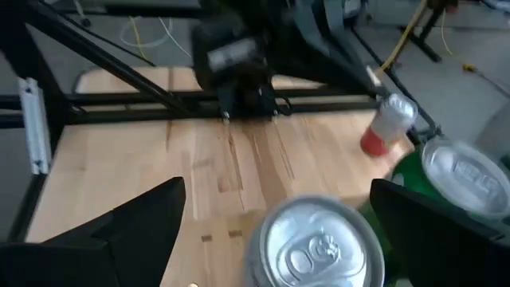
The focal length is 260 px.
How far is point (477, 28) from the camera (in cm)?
334.8
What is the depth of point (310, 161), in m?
0.523
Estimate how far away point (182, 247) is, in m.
0.382
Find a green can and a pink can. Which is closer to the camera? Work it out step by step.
Green can: pixel (454, 179), depth ≈ 14.8 cm
Pink can: pixel (386, 123), depth ≈ 48.4 cm
Comparison: 14.8 < 48.4
Closer: green can
